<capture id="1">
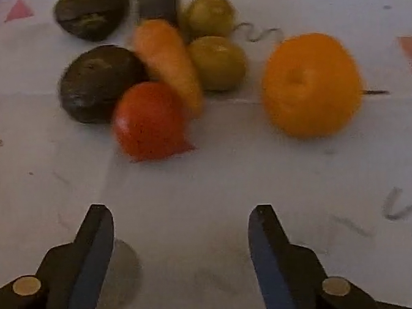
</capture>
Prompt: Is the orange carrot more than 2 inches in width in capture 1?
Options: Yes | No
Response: No

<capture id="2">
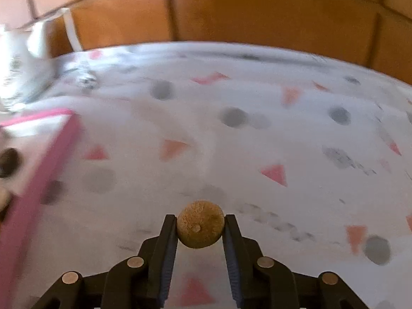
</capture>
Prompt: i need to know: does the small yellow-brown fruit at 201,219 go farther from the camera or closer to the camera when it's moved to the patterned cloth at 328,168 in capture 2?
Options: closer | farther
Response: farther

